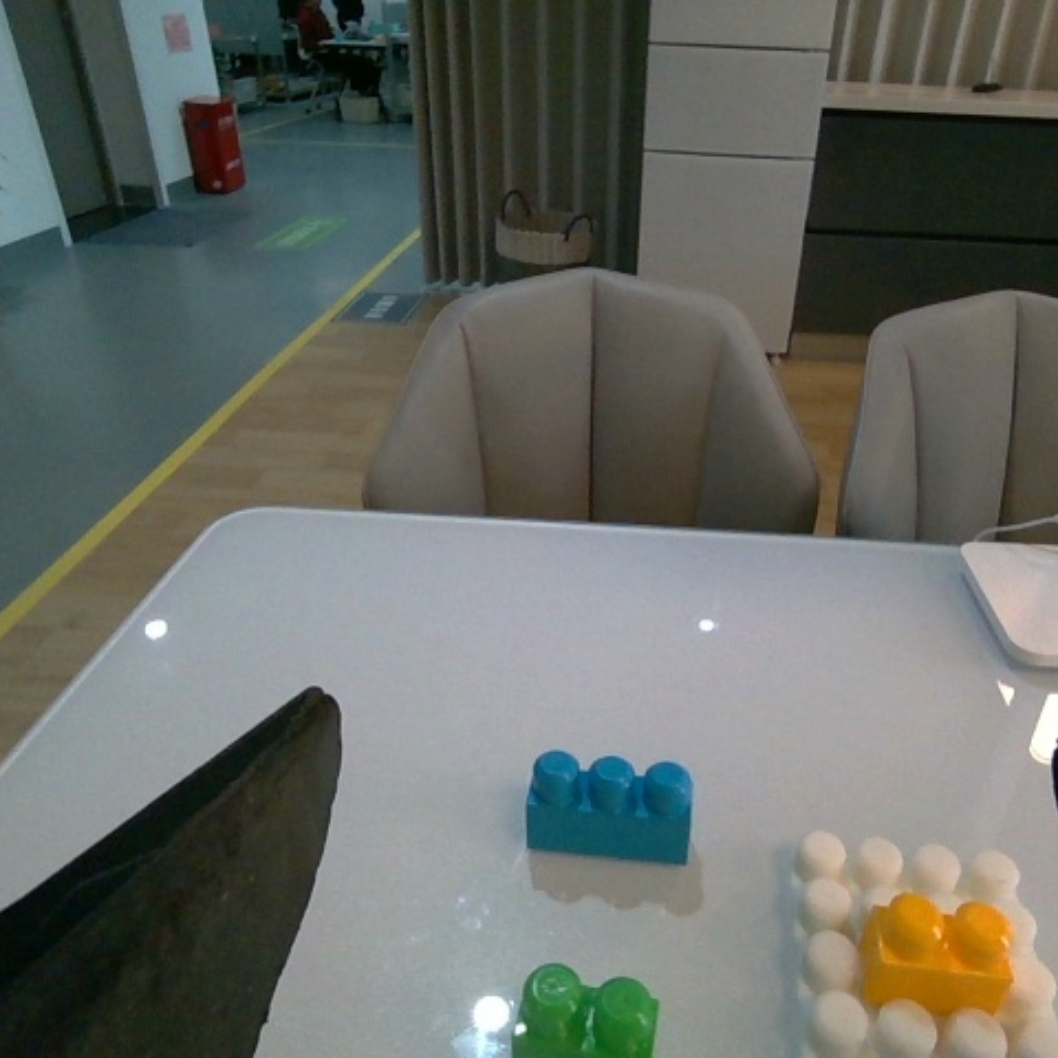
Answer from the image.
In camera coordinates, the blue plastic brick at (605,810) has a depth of 19.4 inches.
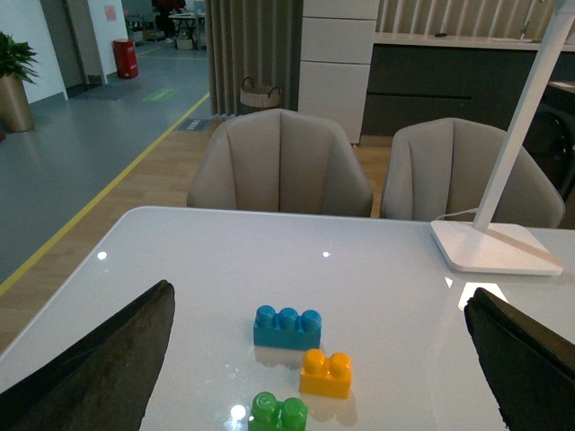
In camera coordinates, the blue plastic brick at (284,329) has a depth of 19.5 inches.
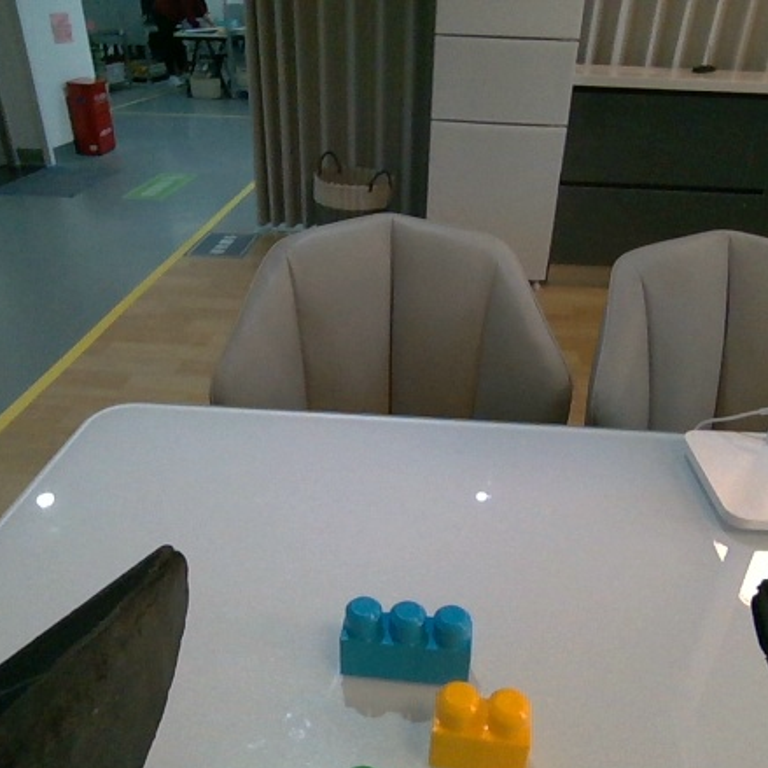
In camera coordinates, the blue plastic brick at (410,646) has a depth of 19.4 inches.
